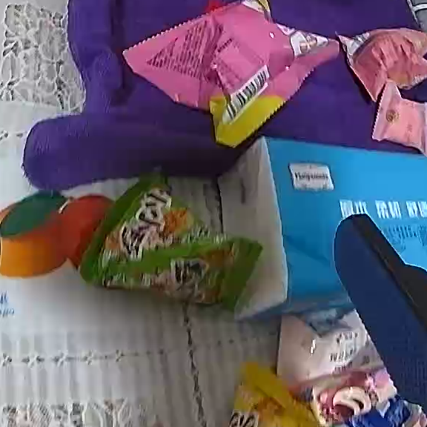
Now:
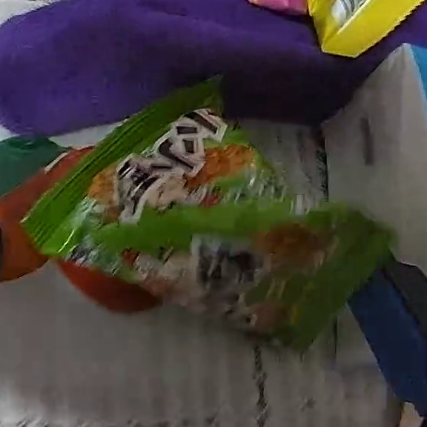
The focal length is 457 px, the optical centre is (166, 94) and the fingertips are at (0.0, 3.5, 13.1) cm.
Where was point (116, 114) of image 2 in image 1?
[98, 178]
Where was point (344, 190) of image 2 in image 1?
[230, 217]
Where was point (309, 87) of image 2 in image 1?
[209, 160]
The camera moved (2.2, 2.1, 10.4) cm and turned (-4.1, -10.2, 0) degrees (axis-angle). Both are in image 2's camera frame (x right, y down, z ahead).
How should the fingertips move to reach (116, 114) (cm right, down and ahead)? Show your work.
Same point in image 1: (98, 178)
Lens distortion: small
With the camera's turn undone = (98, 178) rotated by (4.1, 10.2, 0) degrees = (180, 144)
Disparity in x = 180 - 116 = 64 px
Pixels from centre = 180 - 166 = 14 px
Depth = (focal length * move right - pixels from centre * move ahead) / disparity = (457 * 2.2 - 14 * 10.4) / 64 = (1005.4 - 145.6) / 64 = 859.8 / 64 = 13.4 cm
Right of the camera = (x - centre x) * depth / focal length = (116 - 166) * 13.4 / 457 = -1.5 cm
Down from the camera = (y - centre y) * depth / focal length = (114 - 94) * 13.4 / 457 = 0.6 cm
From the fingertips = (right, down, depth) - fingertips = (-1.5, 0.6, 13.4) - (0.0, 3.5, 13.1) = (-1.5, -2.9, 0.3) cm
Between the fingers? no
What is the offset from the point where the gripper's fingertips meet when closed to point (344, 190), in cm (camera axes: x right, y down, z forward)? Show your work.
Same point in image 1: (230, 217)
Lens distortion: too large to triangulate
Depth ≈ 14.2 cm
Right of the camera ≈ 5.9 cm
Down from the camera ≈ 3.2 cm
From the fingertips = (right, down, depth) - fingertips = (5.9, 3.2, 14.2) - (0.0, 3.5, 13.1) = (5.9, -0.3, 1.1) cm
Between the fingers? no
